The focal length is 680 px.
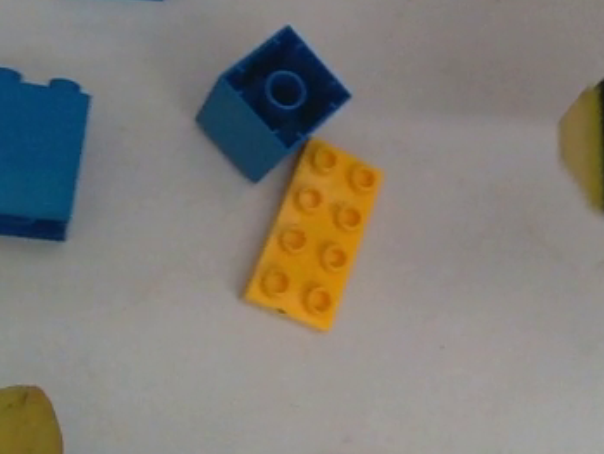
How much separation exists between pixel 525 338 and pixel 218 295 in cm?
12.6

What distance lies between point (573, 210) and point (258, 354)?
15.6cm

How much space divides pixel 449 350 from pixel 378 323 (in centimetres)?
3.1

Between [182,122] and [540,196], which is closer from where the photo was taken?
[182,122]

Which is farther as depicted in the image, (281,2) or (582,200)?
(582,200)

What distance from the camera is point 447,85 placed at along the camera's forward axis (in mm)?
285

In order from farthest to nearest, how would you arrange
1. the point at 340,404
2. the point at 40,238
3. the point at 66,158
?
1. the point at 340,404
2. the point at 40,238
3. the point at 66,158

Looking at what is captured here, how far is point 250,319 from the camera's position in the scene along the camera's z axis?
23.8 centimetres

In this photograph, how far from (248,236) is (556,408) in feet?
0.468

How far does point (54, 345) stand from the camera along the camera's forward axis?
0.217m

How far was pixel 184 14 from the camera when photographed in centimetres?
25.2

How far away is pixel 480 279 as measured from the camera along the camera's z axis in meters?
0.271

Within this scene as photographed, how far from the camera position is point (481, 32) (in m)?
0.298

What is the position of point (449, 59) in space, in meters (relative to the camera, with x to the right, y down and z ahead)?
(0.064, -0.073, 0.288)

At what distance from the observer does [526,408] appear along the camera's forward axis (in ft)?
0.876

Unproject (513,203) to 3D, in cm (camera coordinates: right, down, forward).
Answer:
(9.0, -1.0, 28.4)

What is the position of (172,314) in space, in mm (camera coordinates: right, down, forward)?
(-41, 28, 230)

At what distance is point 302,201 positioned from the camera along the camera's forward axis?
239 mm

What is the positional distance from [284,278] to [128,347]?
0.053 m

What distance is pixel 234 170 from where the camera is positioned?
0.808 ft

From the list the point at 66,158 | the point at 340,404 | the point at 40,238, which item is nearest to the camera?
the point at 66,158

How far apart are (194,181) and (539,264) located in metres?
0.147

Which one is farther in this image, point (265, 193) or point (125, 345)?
point (265, 193)
